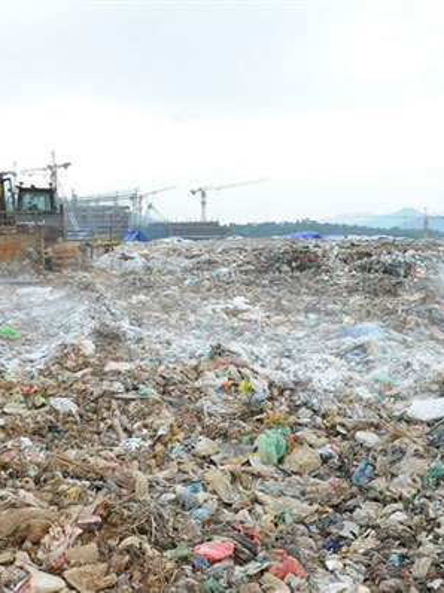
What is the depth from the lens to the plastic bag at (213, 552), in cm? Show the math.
Opposite edges: (192, 553), (235, 545)
True size parallel to the image plane ≈ 20.0 cm
Apparent size = sqrt((235 - 192)^2 + (553 - 545)^2) = 44 px
Focal length ≈ 520 px
Distance = focal length * true size / apparent size = 520 * 20.0 / 44 = 236.4 cm
